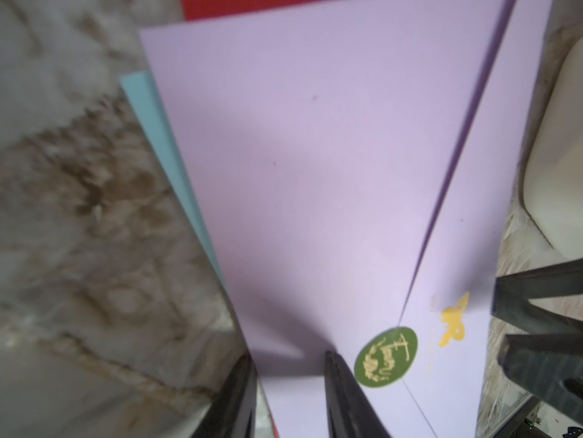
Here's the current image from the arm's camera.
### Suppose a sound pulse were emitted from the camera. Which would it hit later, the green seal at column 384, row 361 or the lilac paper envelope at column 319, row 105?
the green seal

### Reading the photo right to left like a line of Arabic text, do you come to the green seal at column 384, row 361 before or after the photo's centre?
before

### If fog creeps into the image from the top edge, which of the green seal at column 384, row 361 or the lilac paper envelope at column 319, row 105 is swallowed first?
the lilac paper envelope

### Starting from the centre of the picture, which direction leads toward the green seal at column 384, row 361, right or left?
right

